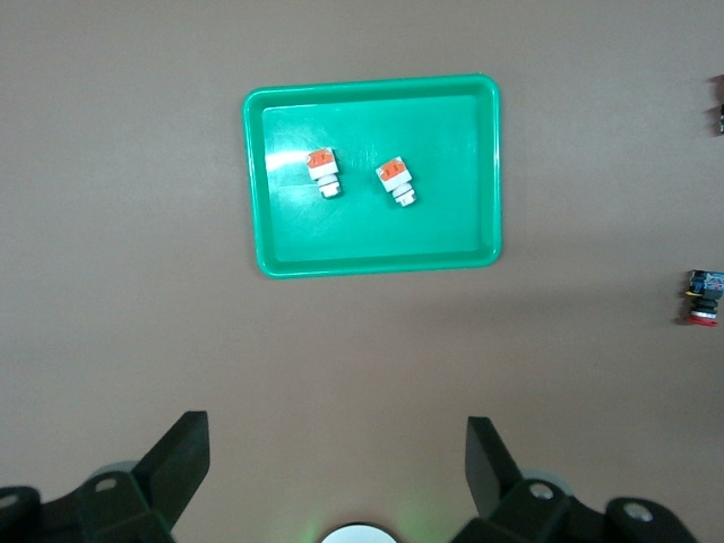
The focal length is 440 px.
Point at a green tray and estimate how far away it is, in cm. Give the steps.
Position in the image: (438, 123)
Endpoints: (250, 185), (499, 169)
Span in the image = √((499 - 250)² + (185 - 169)²) = 250 px
Real span ≈ 33.6 cm
Distance = focal length · real span / span in the image = 440 · 33.6 / 250 = 59.1 cm
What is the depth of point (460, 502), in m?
0.701
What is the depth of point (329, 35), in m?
0.575
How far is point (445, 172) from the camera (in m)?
0.609
